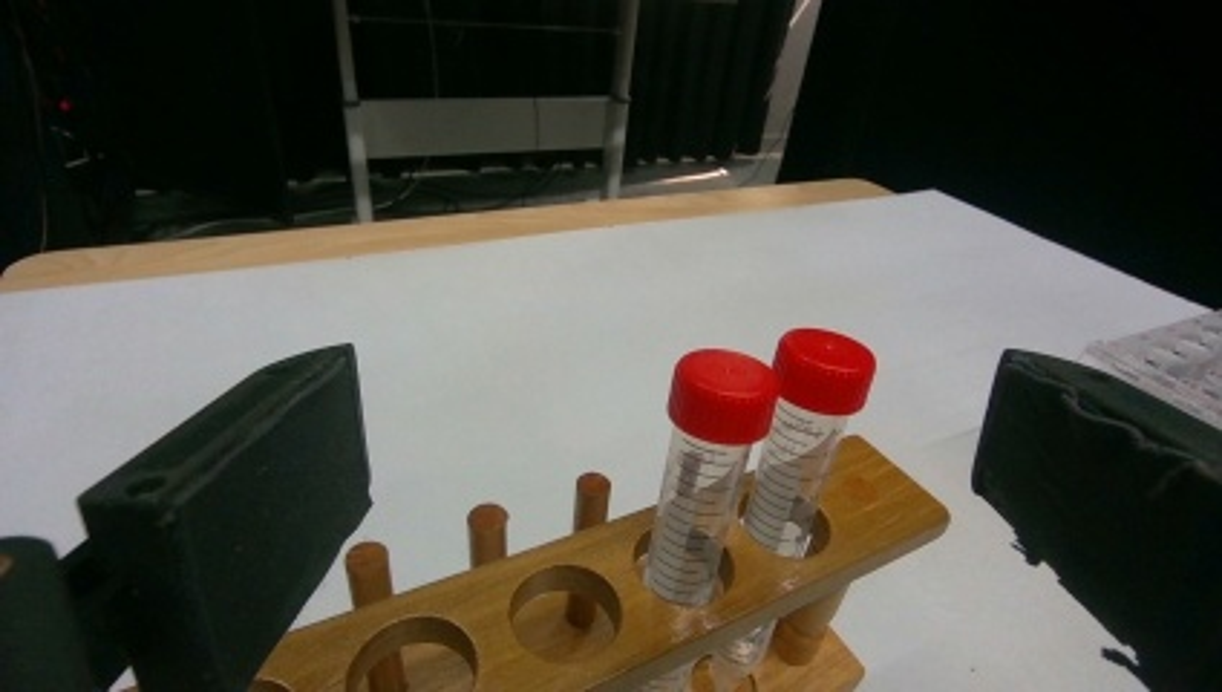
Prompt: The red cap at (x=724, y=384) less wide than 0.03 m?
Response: Yes.

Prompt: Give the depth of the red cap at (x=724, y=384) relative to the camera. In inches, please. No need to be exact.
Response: Approximately 5 in.

